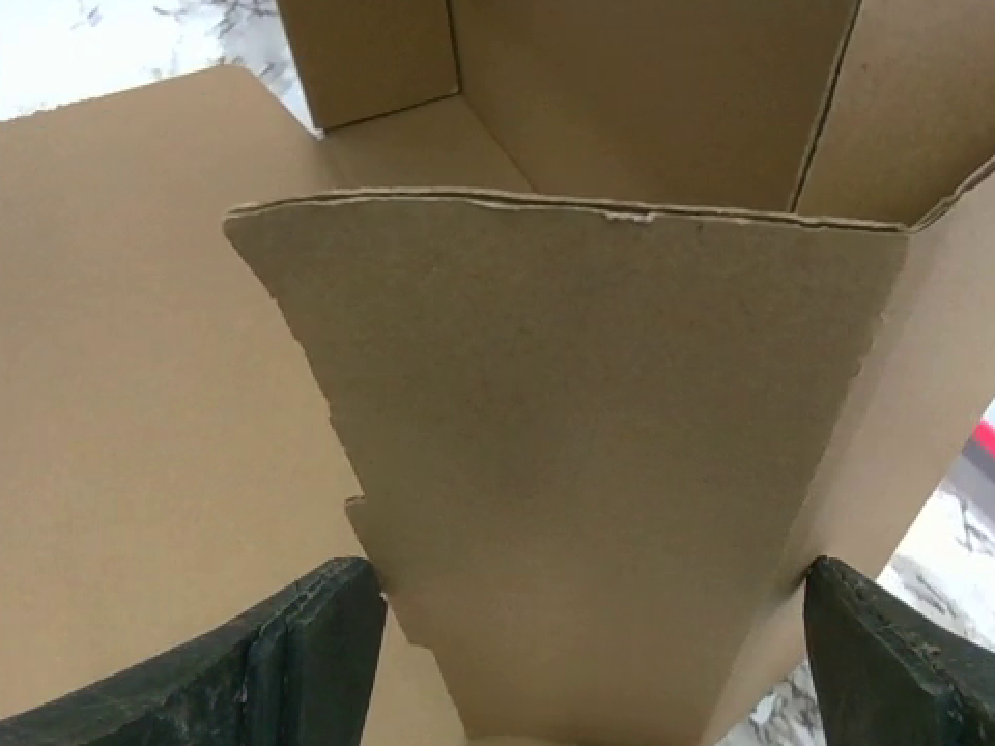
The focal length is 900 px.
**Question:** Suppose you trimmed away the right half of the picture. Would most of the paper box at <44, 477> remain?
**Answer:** yes

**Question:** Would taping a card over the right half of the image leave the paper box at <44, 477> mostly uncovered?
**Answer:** yes

